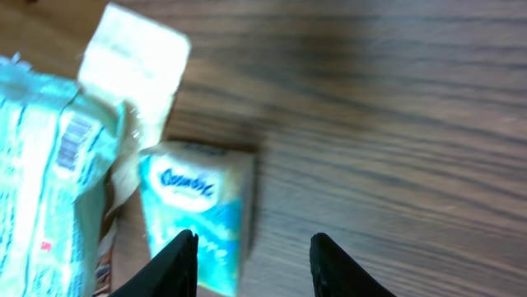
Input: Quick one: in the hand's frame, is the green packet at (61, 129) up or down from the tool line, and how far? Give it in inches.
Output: up by 1.1 in
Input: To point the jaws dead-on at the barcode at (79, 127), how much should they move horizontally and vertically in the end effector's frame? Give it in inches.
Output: left by 3.2 in, up by 1.2 in
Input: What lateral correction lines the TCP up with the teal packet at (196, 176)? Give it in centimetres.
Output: left by 2.9 cm
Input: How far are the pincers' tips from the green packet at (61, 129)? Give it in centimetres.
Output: approx. 10.2 cm
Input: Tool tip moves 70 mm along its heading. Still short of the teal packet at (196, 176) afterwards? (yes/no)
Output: no
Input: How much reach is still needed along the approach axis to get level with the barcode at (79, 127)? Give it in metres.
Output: approx. 0.040 m
